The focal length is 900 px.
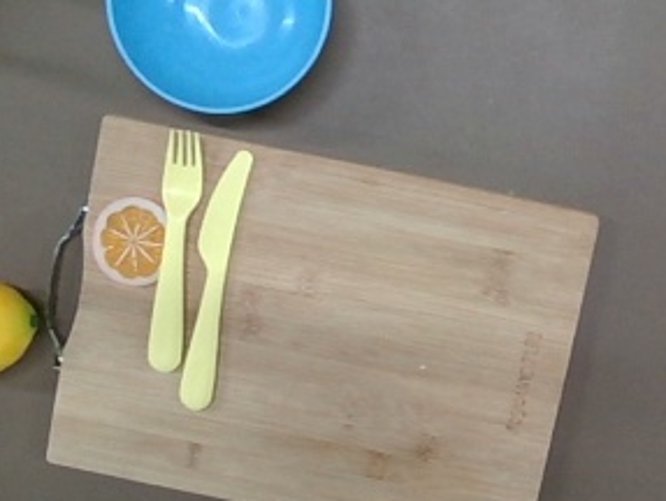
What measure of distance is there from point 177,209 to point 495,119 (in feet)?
0.704

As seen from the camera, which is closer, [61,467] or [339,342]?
[339,342]

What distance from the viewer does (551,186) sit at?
1.907ft

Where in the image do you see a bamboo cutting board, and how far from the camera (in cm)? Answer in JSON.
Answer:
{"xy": [321, 335], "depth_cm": 59.9}

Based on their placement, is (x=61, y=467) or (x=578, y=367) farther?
(x=61, y=467)

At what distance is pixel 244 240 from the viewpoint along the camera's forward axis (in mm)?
598

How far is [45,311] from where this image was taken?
0.631 m

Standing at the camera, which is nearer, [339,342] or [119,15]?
[119,15]

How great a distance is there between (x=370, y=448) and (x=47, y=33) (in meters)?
0.347

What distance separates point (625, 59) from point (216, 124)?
0.271m

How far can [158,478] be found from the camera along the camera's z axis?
0.626 metres

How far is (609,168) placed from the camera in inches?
22.65

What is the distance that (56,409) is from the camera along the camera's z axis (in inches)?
24.73

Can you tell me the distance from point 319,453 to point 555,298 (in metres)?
0.189

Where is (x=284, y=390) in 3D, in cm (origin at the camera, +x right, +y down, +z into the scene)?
(-3.1, 9.3, 60.7)

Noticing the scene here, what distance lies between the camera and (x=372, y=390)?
23.62 inches

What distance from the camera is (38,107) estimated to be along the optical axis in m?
0.617

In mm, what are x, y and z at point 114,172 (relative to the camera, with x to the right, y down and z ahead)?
(-140, -51, 603)
